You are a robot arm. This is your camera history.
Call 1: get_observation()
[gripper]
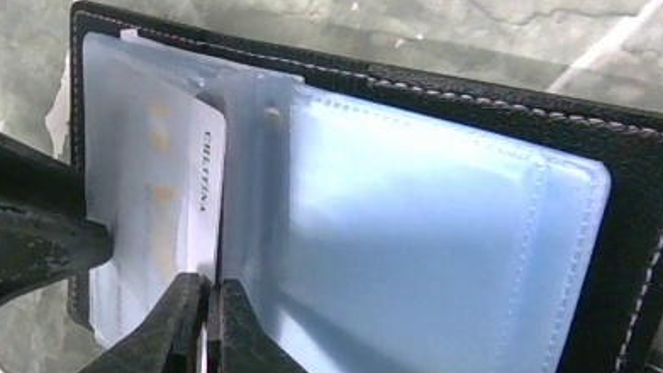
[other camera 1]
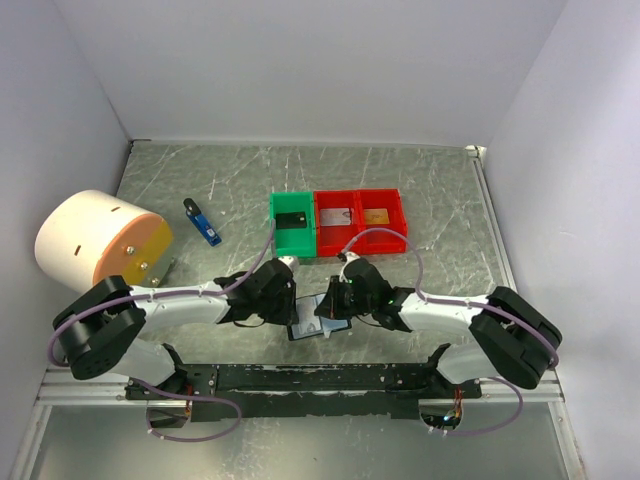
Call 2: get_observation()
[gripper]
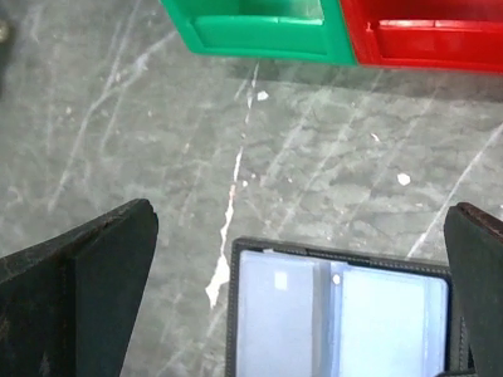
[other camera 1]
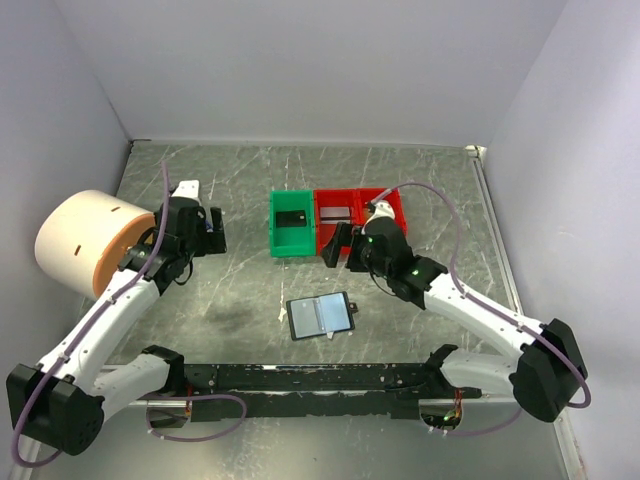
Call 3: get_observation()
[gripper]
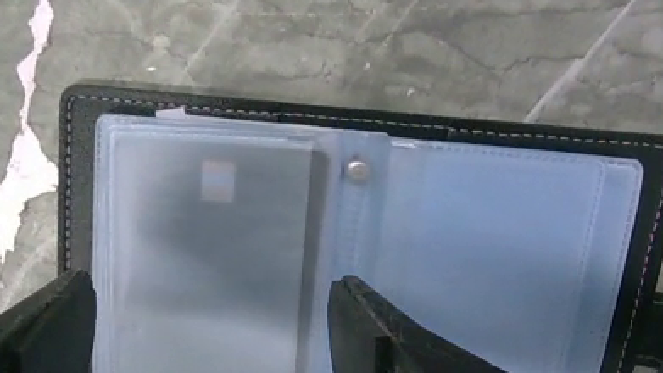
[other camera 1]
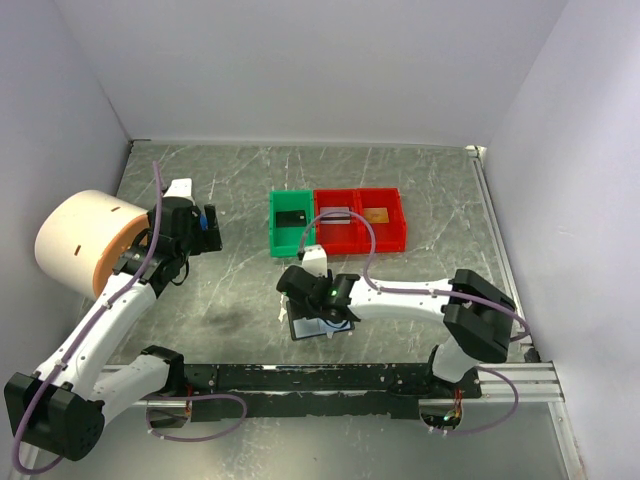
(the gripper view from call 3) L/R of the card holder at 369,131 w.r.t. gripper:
Right.
